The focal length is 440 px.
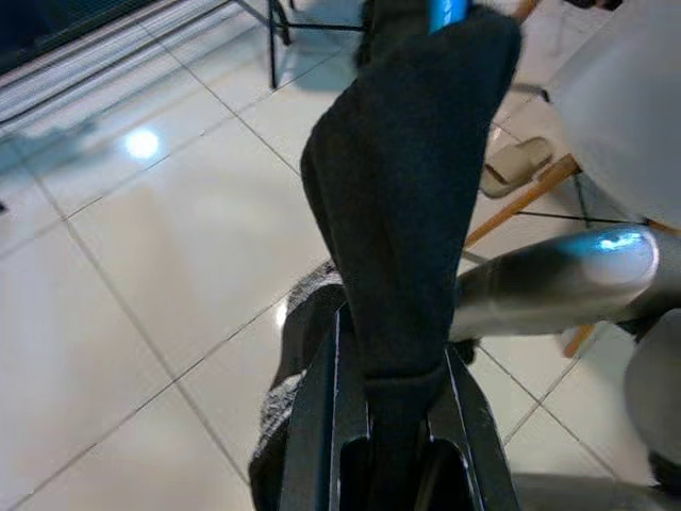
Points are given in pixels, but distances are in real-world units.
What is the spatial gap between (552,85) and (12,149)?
1.283 meters

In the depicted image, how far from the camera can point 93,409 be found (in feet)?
2.737

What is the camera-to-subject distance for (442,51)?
0.232ft

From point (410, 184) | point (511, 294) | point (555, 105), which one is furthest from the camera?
point (555, 105)

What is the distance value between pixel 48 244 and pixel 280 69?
0.769m

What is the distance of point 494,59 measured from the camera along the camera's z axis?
73 millimetres

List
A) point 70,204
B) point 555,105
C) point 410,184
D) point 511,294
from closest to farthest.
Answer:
point 410,184 → point 511,294 → point 555,105 → point 70,204

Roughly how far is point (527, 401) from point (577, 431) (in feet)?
0.343

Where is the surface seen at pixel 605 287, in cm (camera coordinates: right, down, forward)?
(22.9, 3.0, 37.9)

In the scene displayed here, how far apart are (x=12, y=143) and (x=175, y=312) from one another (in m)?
0.696

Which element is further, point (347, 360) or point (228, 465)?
point (228, 465)

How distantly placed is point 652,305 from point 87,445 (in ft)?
3.013

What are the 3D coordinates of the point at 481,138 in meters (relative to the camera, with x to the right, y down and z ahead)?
(0.024, -0.020, 0.077)

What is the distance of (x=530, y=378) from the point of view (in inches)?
34.90

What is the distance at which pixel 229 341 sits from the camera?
0.906 metres

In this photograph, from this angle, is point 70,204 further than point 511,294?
Yes

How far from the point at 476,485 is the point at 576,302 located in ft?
1.276

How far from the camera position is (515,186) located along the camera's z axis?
1070 mm

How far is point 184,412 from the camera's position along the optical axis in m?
0.838

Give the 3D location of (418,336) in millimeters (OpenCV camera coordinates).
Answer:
(13, 14, 74)

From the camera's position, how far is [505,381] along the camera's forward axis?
0.886m

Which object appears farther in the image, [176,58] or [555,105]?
[176,58]

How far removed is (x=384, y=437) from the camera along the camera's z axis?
0.073m
